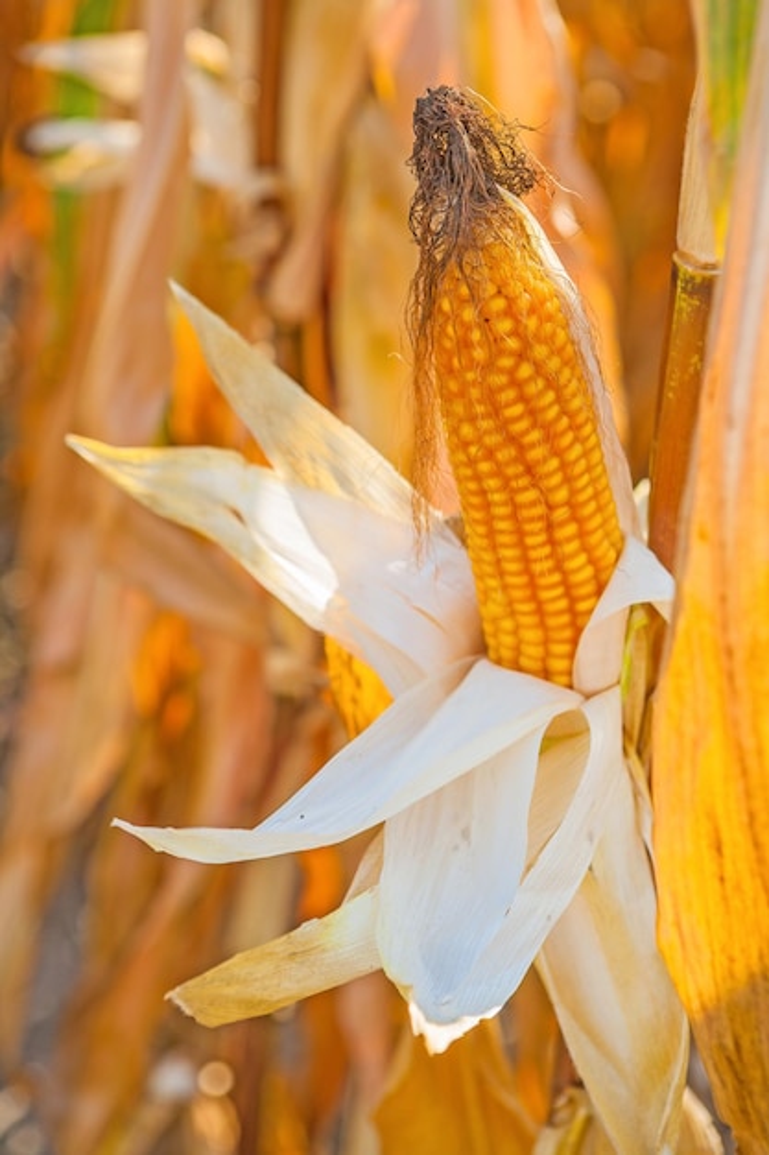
[request] Quick one: depth of the surface at (x=205, y=488)? Use millimeters.
[reply] Around 761mm.
[request] Quick one: depth of the surface at (x=629, y=727)? Use millimeters.
[reply] Around 695mm.
[request] Quick one: depth of the corn cob at (x=506, y=393)? Use millimeters.
[reply] Around 637mm.
[request] Quick one: depth of the surface at (x=519, y=609)? Use millimeters.
[reply] Around 679mm.
[request] Quick one: depth of the dried husk leaf at (x=286, y=967)? Use millimeters.
[reply] Around 657mm.
[request] Quick one: depth of the surface at (x=353, y=916)? Use millimeters.
[reply] Around 659mm.
